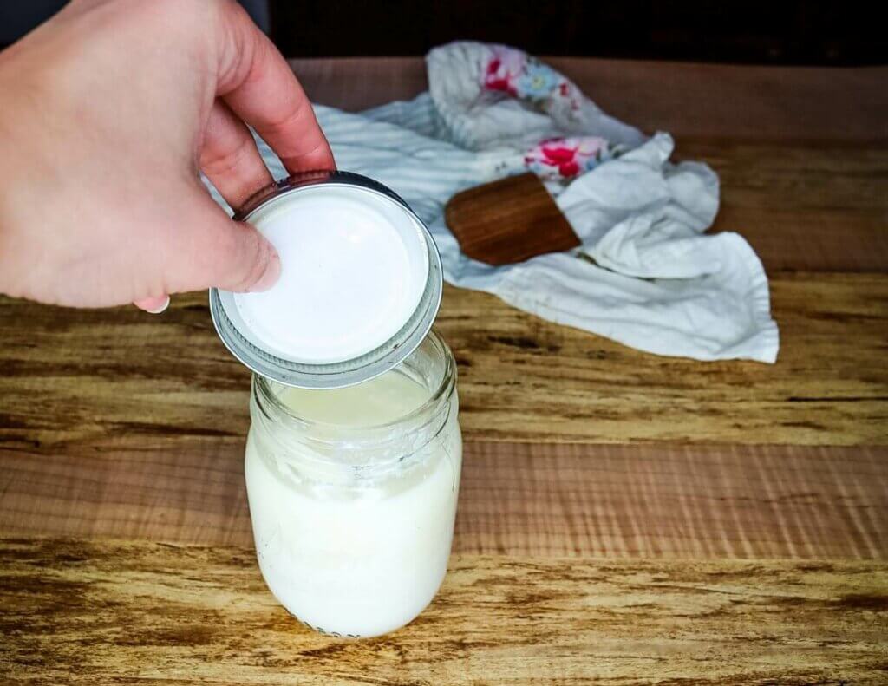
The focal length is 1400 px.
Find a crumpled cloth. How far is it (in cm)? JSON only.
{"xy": [593, 192], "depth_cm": 76.2}
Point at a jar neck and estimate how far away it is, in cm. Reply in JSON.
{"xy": [361, 439], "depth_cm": 47.5}
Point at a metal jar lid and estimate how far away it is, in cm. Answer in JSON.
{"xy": [366, 358], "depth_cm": 46.6}
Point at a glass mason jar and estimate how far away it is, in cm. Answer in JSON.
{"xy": [357, 493], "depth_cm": 48.4}
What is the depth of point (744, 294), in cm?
70.0
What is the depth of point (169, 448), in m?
0.585
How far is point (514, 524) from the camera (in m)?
0.564
